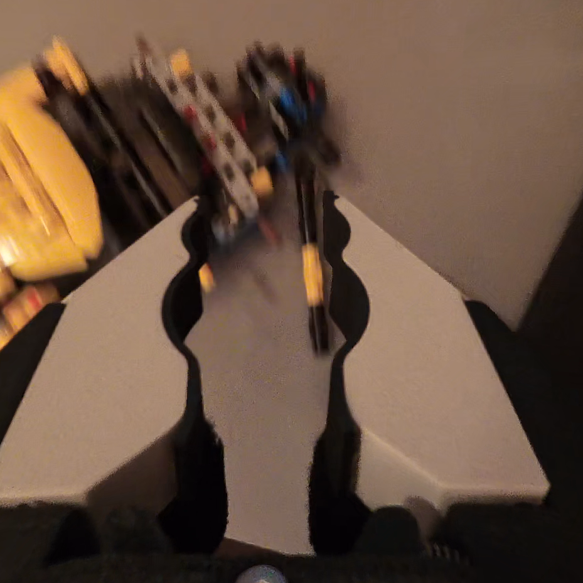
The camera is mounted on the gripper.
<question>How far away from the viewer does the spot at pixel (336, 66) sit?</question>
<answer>9.4 in</answer>
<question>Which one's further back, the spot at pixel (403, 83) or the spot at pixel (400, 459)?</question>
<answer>the spot at pixel (403, 83)</answer>
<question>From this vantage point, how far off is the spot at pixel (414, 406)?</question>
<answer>3.0 in</answer>
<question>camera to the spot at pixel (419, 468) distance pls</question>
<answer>2.7 in</answer>
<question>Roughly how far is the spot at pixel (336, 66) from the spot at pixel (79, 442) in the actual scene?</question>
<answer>8.7 in</answer>
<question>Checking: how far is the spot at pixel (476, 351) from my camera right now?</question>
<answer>3.4 in</answer>
